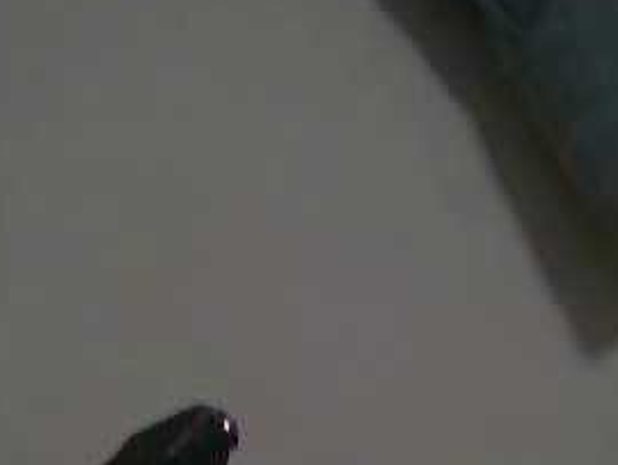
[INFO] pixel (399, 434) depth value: 391 mm
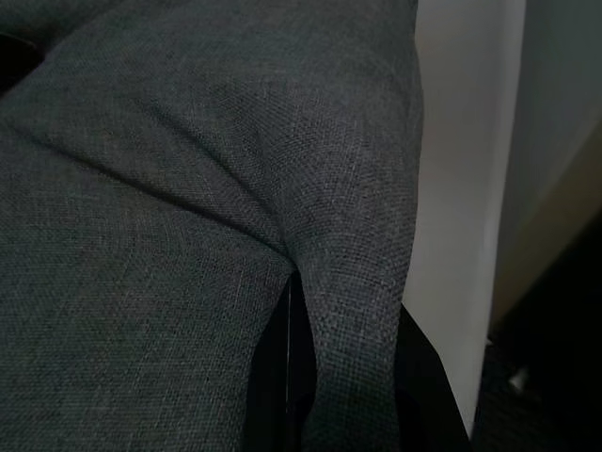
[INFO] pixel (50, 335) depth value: 90 mm
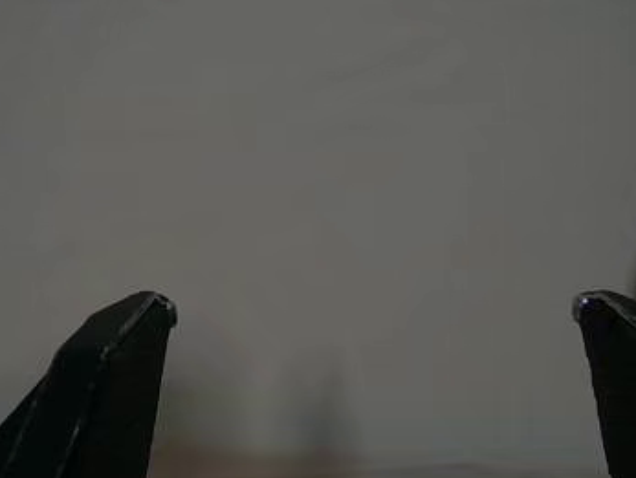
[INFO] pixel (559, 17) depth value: 394 mm
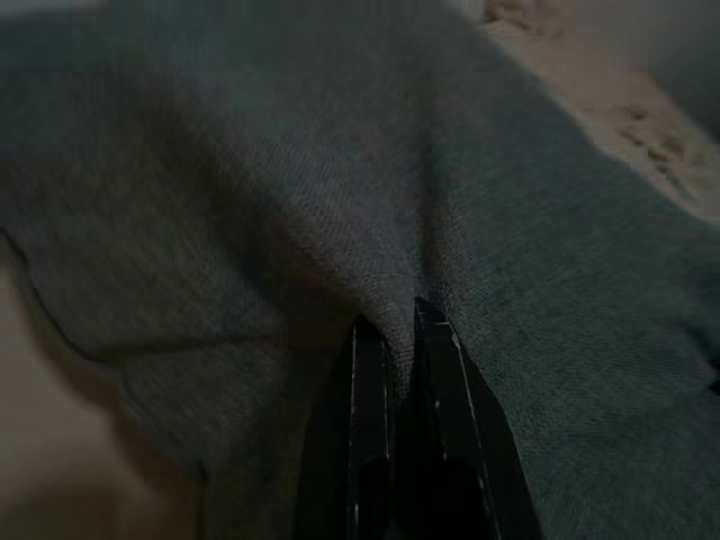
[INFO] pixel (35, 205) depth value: 125 mm
